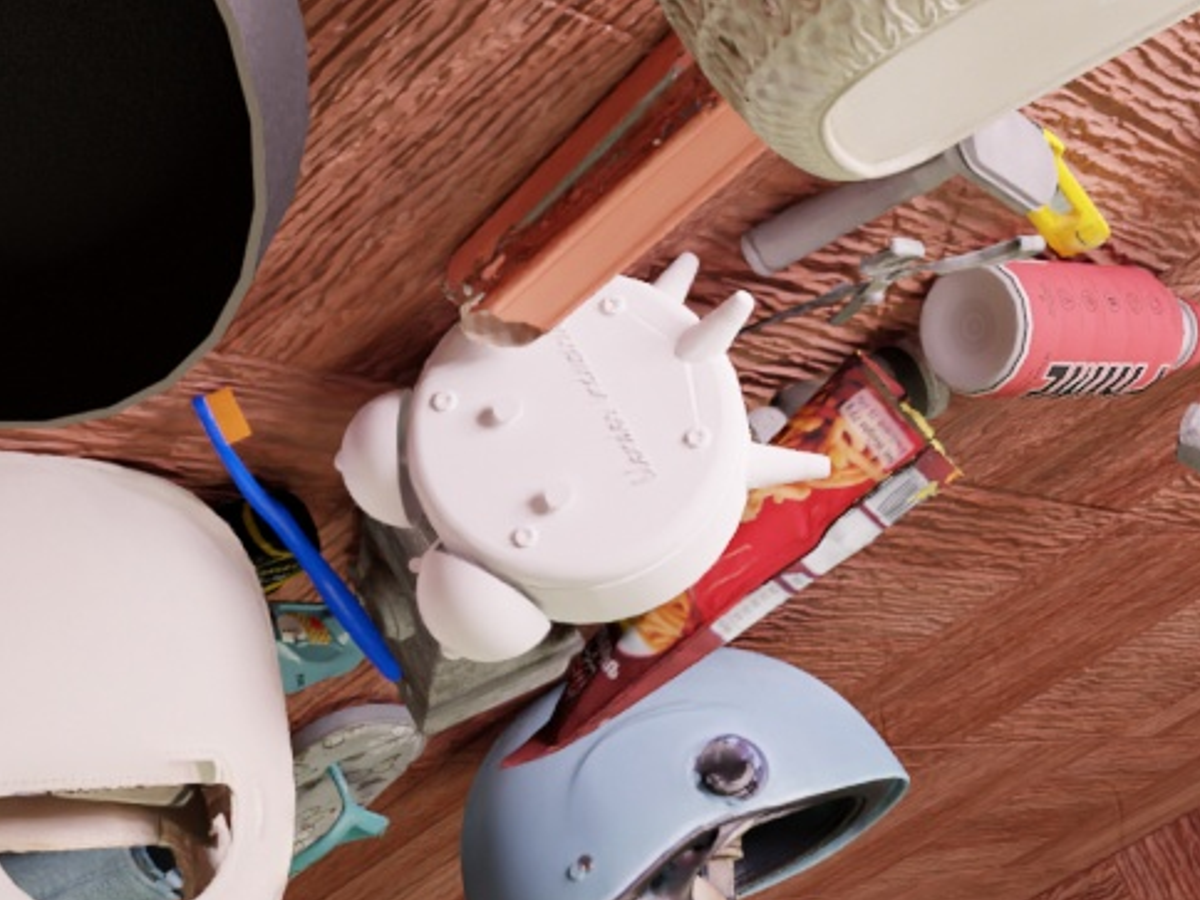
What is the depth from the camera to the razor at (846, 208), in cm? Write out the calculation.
Edge pixels: (754, 271), (1047, 148)
Actual span parallel to the image plane ≈ 12.2 cm
Span in the image = √((1047 − 754)² + (271 − 148)²) = 318 px
Focal length ≈ 2280 px
Distance from the camera = focal length × actual span ÷ span in the image = 2280 × 12.2 ÷ 318 = 87.5 cm
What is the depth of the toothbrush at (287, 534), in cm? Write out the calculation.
Edge pixels: (203, 393), (387, 680)
Actual span parallel to the image plane ≈ 13.4 cm
Span in the image = √((387 − 203)² + (680 − 393)²) = 341 px
Distance from the camera = focal length × actual span ÷ span in the image = 2280 × 13.4 ÷ 341 = 89.6 cm
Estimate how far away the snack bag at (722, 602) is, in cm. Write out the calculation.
Edge pixels: (506, 763), (929, 425)
Actual span parallel to the image plane ≈ 21.8 cm
Span in the image = √((929 − 506)² + (763 − 425)²) = 541 px
Distance from the camera = focal length × actual span ÷ span in the image = 2280 × 21.8 ÷ 541 = 91.9 cm
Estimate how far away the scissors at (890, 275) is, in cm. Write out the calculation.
Edge pixels: (744, 332), (1027, 233)
Actual span parallel to the image plane ≈ 12.1 cm
Span in the image = √((1027 − 744)² + (332 − 233)²) = 300 px
Distance from the camera = focal length × actual span ÷ span in the image = 2280 × 12.1 ÷ 300 = 92.0 cm
